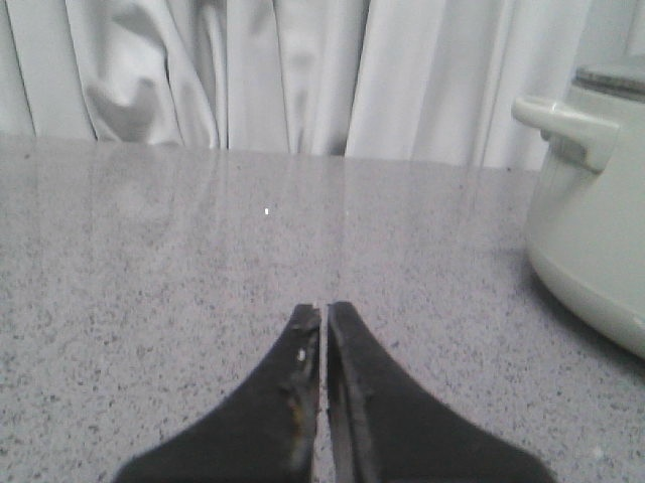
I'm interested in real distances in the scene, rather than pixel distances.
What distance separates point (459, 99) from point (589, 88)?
352mm

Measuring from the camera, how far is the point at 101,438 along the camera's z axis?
202 mm

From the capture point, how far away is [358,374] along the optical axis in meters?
0.080

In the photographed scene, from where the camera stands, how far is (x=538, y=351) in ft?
0.924

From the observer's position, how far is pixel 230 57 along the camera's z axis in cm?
58.5

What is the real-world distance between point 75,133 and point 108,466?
51.7 cm

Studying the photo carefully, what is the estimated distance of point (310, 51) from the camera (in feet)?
1.992

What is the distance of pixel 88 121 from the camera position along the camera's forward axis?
0.607 m

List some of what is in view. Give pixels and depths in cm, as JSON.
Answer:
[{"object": "pot side handle", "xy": [569, 125], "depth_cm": 26.2}]

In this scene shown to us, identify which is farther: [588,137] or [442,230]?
[442,230]

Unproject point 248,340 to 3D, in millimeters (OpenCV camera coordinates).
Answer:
(-41, 65, 270)

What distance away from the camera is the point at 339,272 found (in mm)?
353

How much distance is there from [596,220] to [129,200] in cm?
36.5

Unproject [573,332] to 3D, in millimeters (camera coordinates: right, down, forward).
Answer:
(152, 67, 303)

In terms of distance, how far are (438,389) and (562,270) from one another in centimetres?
10.8

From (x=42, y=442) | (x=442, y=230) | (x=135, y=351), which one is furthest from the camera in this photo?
(x=442, y=230)

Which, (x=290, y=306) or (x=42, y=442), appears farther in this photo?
(x=290, y=306)

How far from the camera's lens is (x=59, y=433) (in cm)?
20.3
